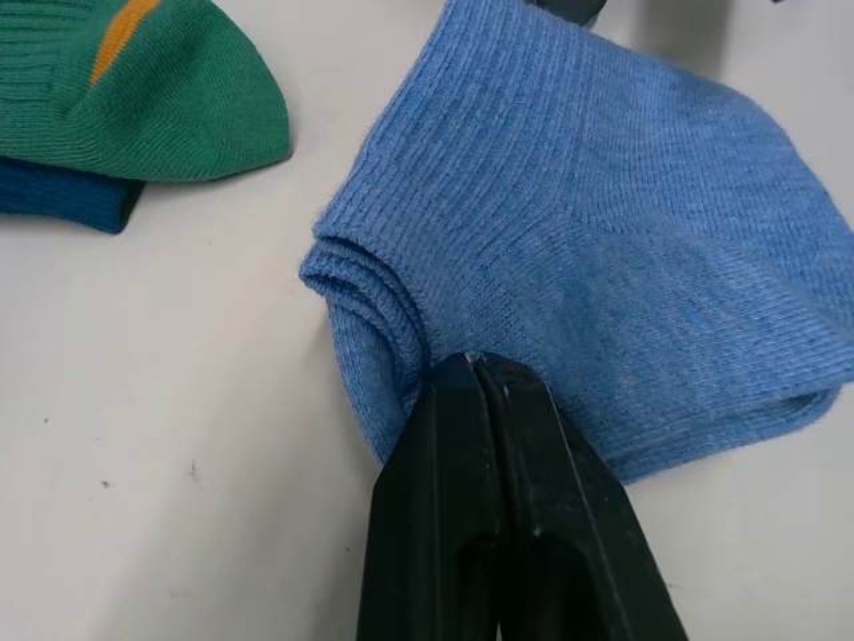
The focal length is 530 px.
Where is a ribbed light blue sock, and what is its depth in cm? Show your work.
Pixel: (87, 199)
Edges: (64, 218), (72, 170)
Span in the image = √((72 - 64)² + (218 - 170)²) = 49 px
True span ≈ 1.2 cm
Distance from the camera = focal length × true span / span in the image = 530 × 1.2 / 49 = 13.0 cm
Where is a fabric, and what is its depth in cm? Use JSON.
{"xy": [562, 203], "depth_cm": 10.8}
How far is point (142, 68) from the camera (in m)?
0.126
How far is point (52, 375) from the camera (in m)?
0.117
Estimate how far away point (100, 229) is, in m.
0.134
